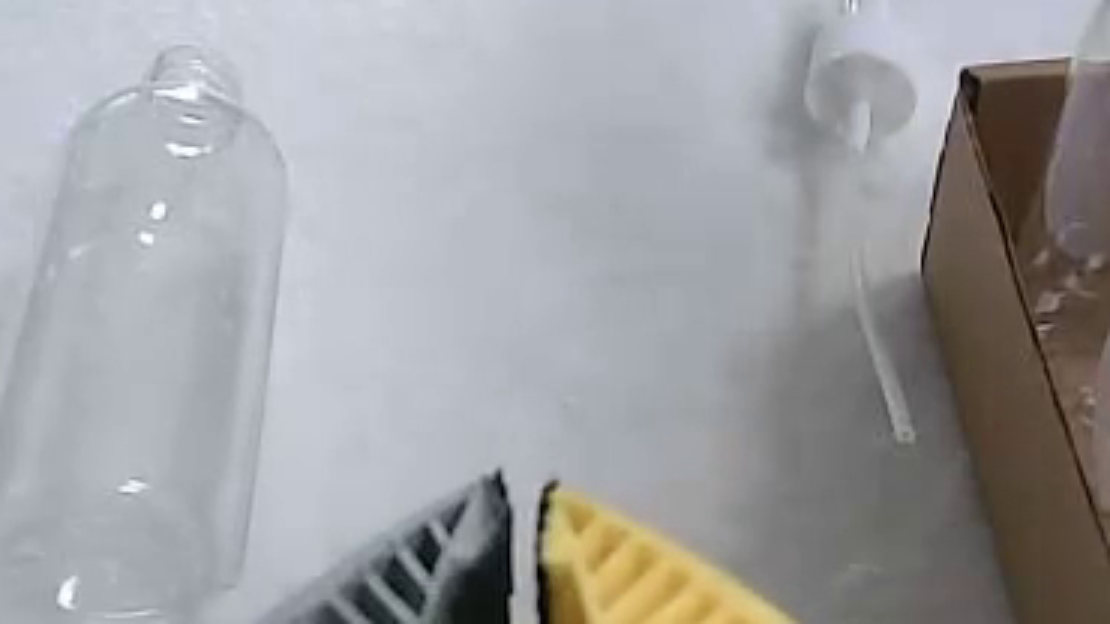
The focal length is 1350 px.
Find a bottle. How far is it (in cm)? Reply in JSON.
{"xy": [118, 472], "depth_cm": 23.9}
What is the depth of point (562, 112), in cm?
30.0
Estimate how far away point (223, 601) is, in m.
0.222
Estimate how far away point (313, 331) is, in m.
0.259
